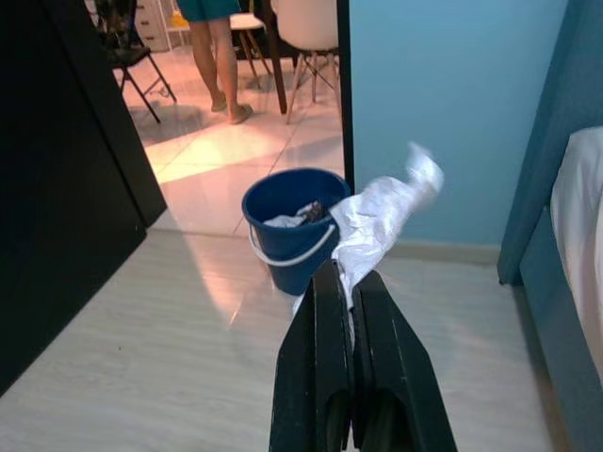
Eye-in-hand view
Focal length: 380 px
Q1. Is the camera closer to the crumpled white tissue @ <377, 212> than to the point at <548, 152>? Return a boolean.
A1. True

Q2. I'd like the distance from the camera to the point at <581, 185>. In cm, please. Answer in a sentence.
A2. From where the picture was taken, the point at <581, 185> is about 66.3 cm away.

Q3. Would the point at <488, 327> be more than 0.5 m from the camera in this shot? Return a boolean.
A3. True

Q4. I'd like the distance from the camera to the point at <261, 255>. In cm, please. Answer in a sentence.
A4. Relative to the camera, the point at <261, 255> sits at a depth of 101.8 cm.

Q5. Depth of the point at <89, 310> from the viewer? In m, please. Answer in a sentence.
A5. In this image, the depth of the point at <89, 310> is roughly 1.131 m.

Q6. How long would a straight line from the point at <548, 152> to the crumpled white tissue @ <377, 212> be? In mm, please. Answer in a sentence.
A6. The segment joining the point at <548, 152> and the crumpled white tissue @ <377, 212> has a length of 842 mm.

